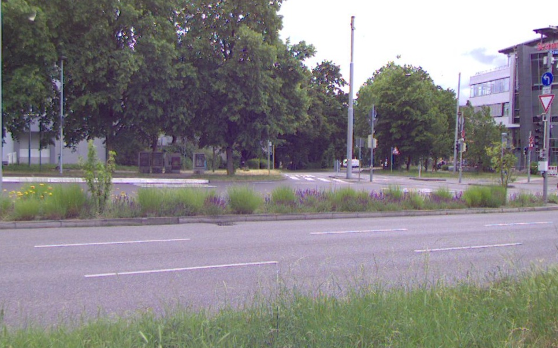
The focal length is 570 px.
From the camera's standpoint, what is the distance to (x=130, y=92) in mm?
31560

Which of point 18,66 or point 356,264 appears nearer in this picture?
point 356,264

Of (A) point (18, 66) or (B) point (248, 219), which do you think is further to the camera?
(A) point (18, 66)

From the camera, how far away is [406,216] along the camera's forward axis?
17204 millimetres

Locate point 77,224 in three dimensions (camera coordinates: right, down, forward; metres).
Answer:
(-4.67, 1.12, 12.81)

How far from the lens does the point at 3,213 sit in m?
12.6

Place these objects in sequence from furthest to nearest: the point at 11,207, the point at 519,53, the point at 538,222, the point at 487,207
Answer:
the point at 519,53 > the point at 487,207 > the point at 538,222 > the point at 11,207

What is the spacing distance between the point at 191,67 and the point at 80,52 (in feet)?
21.1

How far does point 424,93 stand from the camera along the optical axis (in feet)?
232

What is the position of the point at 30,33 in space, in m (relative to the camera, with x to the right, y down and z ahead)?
(-12.99, -7.08, 28.69)

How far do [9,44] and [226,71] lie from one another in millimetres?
12910

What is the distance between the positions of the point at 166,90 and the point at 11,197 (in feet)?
66.3

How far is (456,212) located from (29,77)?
2087 cm

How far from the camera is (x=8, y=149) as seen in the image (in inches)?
1815

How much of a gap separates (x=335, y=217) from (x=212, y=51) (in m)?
23.9

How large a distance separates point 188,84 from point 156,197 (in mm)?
19136

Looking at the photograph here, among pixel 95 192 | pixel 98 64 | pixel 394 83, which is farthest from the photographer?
pixel 394 83

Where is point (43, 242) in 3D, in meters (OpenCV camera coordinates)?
(-4.16, 1.16, 9.76)

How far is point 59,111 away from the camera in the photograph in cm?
2913

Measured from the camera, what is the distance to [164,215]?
1438cm

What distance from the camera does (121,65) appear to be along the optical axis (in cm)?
2980

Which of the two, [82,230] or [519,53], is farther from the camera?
[519,53]

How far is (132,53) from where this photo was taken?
30.2 meters
